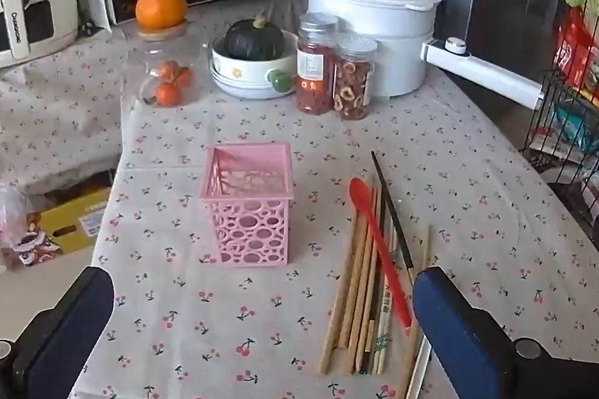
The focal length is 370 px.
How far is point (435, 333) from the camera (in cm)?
9.2
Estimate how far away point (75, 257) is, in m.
0.731
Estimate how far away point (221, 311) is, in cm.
32.4
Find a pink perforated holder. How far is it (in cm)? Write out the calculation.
Location: (247, 181)
Edge pixels: (246, 143), (246, 266)
Size in pixels = 266 - 143 = 123 px
Physical size ~ 12.1 cm
Distance = focal length * physical size / size in pixels = 370 * 12.1 / 123 = 36.4 cm
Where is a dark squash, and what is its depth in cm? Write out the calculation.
Location: (251, 39)
Edge pixels: (225, 38), (284, 38)
Size in pixels = 284 - 225 = 59 px
Physical size ~ 9.7 cm
Distance = focal length * physical size / size in pixels = 370 * 9.7 / 59 = 60.8 cm
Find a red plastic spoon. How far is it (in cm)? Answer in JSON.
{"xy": [359, 189], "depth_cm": 42.6}
